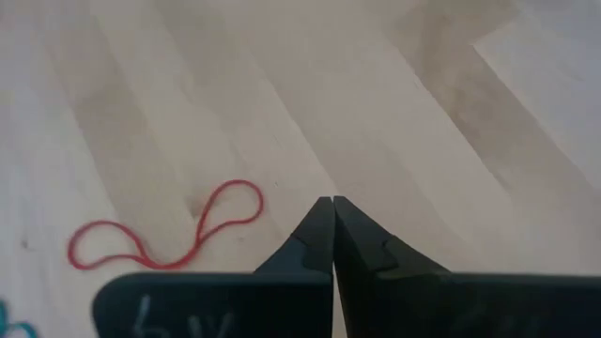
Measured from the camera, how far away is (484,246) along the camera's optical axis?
7.50 inches

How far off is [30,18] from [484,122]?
0.372 metres

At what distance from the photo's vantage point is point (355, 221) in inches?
3.41

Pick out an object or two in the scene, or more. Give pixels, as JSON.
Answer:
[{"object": "red band", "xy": [171, 266]}]

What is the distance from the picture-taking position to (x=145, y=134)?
22.4cm

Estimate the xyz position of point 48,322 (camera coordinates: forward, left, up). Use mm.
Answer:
(195, 161, -99)

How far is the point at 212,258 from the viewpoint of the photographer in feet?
0.652

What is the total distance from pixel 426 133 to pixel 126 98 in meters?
0.224

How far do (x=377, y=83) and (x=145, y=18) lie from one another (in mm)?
197

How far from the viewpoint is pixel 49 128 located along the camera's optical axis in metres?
0.230

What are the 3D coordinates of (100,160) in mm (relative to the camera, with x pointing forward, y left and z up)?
(221, 145, 6)

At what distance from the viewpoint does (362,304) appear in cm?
6.9

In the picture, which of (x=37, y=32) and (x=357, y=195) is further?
(x=37, y=32)

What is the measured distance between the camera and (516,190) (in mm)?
198

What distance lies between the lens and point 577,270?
0.184 m

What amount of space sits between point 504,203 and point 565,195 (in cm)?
3.9

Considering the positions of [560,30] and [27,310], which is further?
[560,30]

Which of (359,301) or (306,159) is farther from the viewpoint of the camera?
(306,159)
